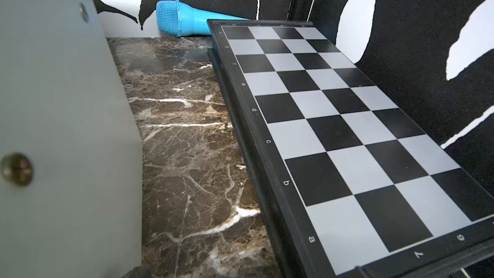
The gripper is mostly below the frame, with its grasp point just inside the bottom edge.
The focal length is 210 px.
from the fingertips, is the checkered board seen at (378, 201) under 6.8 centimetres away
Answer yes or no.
No.

